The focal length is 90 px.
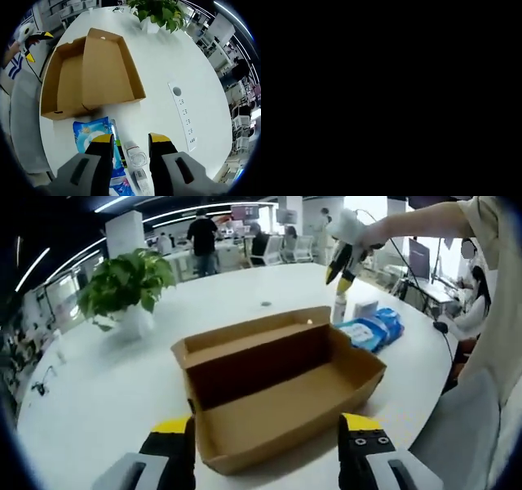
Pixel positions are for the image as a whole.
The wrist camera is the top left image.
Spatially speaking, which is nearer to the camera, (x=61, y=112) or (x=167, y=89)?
(x=61, y=112)

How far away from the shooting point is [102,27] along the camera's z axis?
0.428 metres

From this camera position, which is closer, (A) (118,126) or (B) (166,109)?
(A) (118,126)

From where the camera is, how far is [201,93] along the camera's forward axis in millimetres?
324

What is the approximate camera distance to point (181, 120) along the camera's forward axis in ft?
0.871

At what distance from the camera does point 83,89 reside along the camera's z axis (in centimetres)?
17.3

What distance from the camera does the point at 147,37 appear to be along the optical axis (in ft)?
1.368

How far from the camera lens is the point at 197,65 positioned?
0.403 metres

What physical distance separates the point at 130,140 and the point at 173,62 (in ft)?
1.281

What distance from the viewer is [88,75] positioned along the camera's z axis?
0.196m

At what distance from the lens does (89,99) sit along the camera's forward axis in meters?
0.176

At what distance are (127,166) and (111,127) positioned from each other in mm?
130

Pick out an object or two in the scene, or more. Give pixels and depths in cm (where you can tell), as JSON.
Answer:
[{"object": "box", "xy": [89, 77], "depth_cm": 19.6}, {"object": "small clear bottle", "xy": [136, 153]}, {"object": "socket strip", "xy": [183, 114], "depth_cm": 27.4}, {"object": "blue wipes pack", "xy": [87, 133], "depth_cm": 18.6}]

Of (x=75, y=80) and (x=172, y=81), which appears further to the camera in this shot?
(x=172, y=81)

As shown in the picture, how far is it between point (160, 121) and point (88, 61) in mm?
288

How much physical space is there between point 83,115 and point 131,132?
0.152 meters

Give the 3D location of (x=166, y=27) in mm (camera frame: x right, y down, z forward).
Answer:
(219, -419, 360)

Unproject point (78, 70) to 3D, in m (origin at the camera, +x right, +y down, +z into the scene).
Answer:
(-0.208, -0.105, 0.287)
